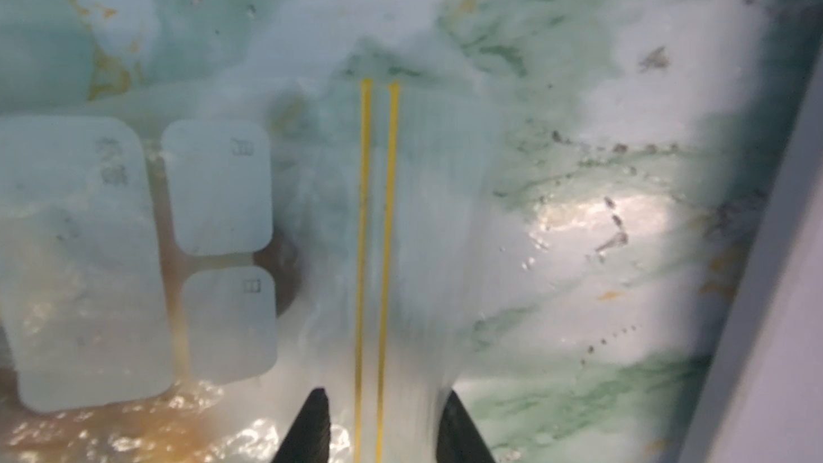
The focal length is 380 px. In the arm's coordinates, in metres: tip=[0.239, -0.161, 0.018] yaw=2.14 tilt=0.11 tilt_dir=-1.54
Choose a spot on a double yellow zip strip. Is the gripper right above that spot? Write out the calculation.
Double yellow zip strip: pixel (368, 84)
Going straight down, the gripper lands at: (375, 389)
Error right in the image ~ 0.000 m
Error up in the image ~ 0.074 m
Image right, in the arm's axes = (cos(yaw), sin(yaw)) = (cos(2.14), sin(2.14)) = (-0.539, 0.842)
Image up, in the arm's axes = (-sin(yaw), cos(yaw)) = (-0.842, -0.539)
Move = error right * image right + error up * image up = 0.000 * (-0.539, 0.842) + 0.074 * (-0.842, -0.539) = (-0.062, -0.040) m
Target = tip + move = (0.239, -0.161) + (-0.062, -0.040) = (0.177, -0.201) m
Distance to move = sqrt((-0.062)**2 + (-0.040)**2) = 0.074 m
Lined up (within 0.02 m)? 0.074 >= 0.02, so no
